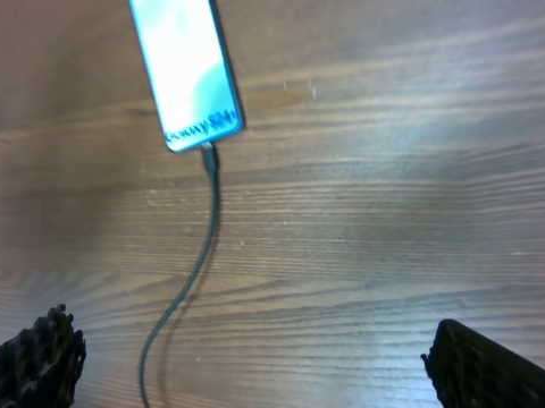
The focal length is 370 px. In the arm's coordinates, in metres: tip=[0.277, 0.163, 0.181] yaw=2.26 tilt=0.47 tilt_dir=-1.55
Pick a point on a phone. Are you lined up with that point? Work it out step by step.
Phone: pixel (176, 23)
Where the gripper would land: (360, 215)
Gap right in the picture ≈ -0.149 m
Gap up in the picture ≈ 0.149 m
Picture right, in the arm's axes = (cos(yaw), sin(yaw)) = (cos(2.26), sin(2.26)) = (-0.636, 0.772)
Picture up, in the arm's axes = (-sin(yaw), cos(yaw)) = (-0.772, -0.636)
Move = gap right × picture right + gap up × picture up = -0.149 × (-0.636, 0.772) + 0.149 × (-0.772, -0.636) = (-0.020, -0.210) m
New position = tip + move = (0.277, 0.163) + (-0.020, -0.210) = (0.257, -0.047) m
Distance to move = √((-0.020)² + (-0.210)²) = 0.211 m
Lined up (within 0.02 m)? 0.211 ≥ 0.02, so no
